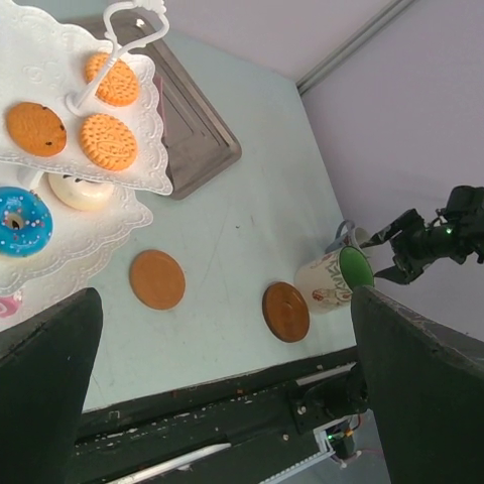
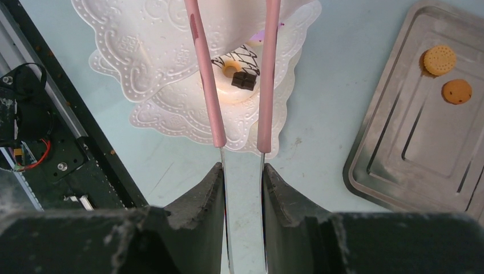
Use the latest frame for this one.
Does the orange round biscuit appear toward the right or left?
right
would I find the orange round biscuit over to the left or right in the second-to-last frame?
left
